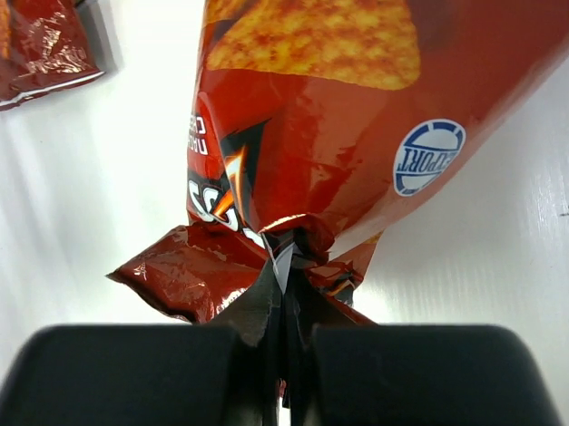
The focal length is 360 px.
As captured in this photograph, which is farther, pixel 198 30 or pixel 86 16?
pixel 86 16

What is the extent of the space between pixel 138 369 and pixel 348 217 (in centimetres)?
7.6

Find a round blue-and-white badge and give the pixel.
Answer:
(429, 157)

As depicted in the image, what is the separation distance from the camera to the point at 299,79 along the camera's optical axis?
0.319ft

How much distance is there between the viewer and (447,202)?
0.173 meters

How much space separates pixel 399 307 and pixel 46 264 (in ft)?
1.147

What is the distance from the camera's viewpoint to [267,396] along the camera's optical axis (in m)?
0.058

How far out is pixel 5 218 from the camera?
38.2 cm

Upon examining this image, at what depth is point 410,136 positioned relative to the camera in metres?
0.096

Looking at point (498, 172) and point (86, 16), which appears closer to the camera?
point (498, 172)

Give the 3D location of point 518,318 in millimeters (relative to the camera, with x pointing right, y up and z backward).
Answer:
(113, -51, -168)

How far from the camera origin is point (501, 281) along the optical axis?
169 millimetres

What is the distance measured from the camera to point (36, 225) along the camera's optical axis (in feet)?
1.167

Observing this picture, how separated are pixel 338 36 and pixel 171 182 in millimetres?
189

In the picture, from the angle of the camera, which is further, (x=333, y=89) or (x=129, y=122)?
(x=129, y=122)

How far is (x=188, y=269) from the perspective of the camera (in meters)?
0.158

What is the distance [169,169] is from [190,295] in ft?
0.414

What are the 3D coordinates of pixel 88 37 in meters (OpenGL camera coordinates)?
(-0.148, 0.132, -0.267)
